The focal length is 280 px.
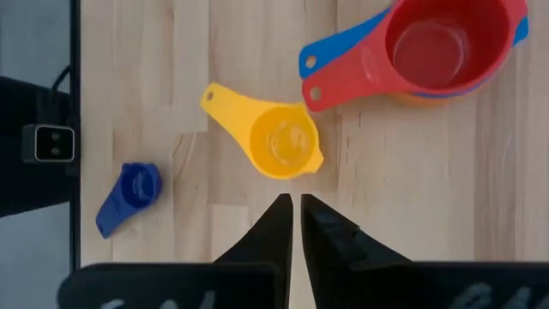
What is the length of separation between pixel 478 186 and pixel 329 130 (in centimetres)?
13.1

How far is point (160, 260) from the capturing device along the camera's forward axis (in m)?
0.33

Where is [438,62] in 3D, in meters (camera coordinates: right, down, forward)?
(0.135, -0.076, 0.225)

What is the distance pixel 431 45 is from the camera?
8.77 inches

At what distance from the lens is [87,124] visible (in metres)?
0.36

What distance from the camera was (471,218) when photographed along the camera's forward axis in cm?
22.9

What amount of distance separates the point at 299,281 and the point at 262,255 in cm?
23.8

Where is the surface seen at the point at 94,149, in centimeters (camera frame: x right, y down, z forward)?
(-23.0, -0.8, 35.8)

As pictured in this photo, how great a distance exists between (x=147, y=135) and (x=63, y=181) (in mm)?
148

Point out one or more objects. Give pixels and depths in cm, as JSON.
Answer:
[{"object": "small yellow plastic measuring cup", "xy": [282, 142], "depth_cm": 27.5}]

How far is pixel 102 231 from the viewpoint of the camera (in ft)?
1.13

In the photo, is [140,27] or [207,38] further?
[140,27]

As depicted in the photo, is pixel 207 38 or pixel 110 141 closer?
pixel 207 38

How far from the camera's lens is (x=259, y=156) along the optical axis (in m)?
0.26

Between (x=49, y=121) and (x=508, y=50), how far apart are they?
0.45m

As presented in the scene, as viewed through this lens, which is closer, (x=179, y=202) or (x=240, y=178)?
(x=240, y=178)

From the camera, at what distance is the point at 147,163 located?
332 mm

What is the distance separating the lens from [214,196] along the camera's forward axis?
0.996 feet
